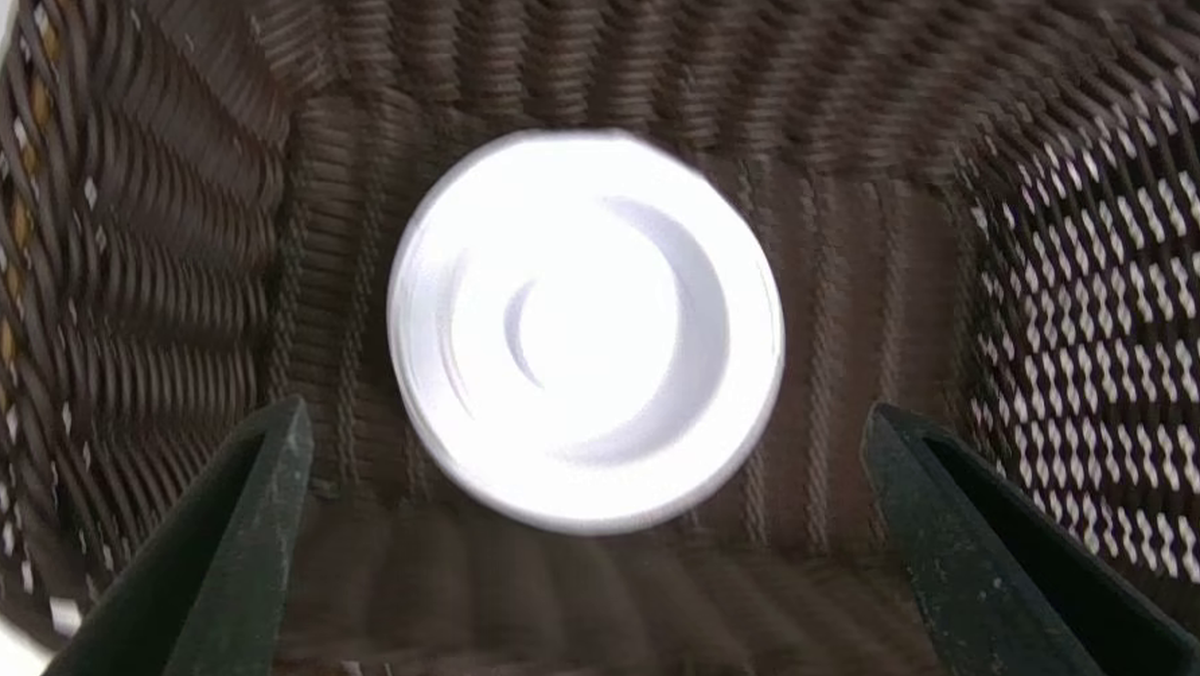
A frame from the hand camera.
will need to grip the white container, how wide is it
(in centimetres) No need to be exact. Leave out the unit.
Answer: 12
